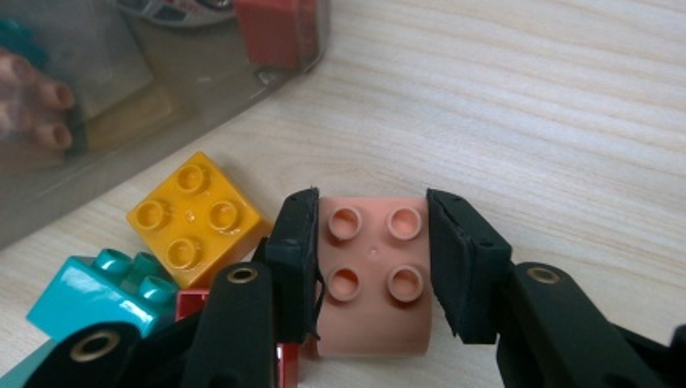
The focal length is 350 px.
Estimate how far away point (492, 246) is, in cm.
7.0
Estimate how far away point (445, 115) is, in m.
0.131
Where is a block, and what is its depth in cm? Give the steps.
Location: (196, 222)
Endpoints: (159, 259), (237, 189)
Size in pixels = √((237 − 159)² + (259 − 189)²) = 105 px
Physical size ≈ 3.1 cm
Distance from the camera = focal length × physical size ÷ size in pixels = 350 × 3.1 ÷ 105 = 10.3 cm
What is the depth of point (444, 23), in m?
0.140
